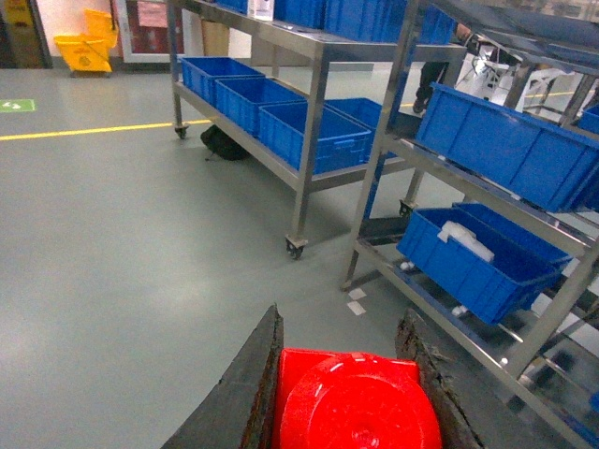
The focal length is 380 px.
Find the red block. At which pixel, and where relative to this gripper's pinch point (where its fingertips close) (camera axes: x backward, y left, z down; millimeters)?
(356, 402), offset (32, 0, 8)

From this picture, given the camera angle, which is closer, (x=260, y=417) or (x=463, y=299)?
(x=260, y=417)

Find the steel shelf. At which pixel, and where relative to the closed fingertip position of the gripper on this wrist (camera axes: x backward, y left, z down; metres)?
(378, 158), offset (-1.123, -0.231, -0.267)

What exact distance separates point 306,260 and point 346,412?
5.379ft

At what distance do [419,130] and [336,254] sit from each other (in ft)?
2.56

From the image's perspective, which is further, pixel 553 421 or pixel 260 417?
pixel 553 421

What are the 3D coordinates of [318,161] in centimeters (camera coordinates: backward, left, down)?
(-150.1, -5.5, -28.8)

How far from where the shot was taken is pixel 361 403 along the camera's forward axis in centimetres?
6.9

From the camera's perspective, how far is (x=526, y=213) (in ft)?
2.84

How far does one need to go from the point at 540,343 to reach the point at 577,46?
29.04 inches

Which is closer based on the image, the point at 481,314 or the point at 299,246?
the point at 481,314

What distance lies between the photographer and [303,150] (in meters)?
1.42

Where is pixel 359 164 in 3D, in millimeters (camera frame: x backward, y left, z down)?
(-1675, -245, -309)

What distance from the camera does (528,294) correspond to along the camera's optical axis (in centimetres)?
115.5

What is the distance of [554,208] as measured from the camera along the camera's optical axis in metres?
0.87

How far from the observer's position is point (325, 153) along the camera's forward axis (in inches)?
59.06

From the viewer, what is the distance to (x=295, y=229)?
63.19 inches

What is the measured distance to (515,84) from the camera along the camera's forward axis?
4.836 ft

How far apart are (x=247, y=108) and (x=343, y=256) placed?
838 mm
